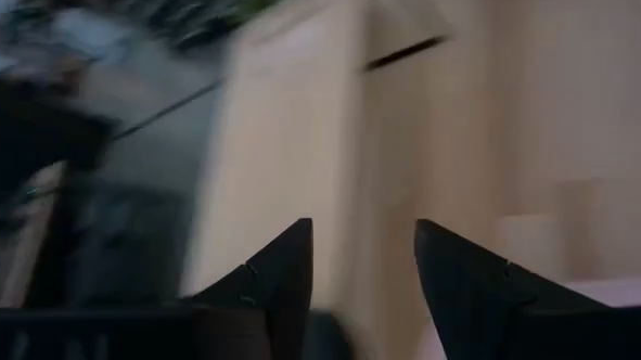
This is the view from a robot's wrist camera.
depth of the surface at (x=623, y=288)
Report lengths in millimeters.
220 millimeters
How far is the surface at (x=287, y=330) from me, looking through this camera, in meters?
0.072 meters
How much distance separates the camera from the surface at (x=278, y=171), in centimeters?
29.8 centimeters
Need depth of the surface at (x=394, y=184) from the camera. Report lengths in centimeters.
38.5 centimeters
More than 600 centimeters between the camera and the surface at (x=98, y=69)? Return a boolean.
false
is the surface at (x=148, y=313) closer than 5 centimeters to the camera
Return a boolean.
true
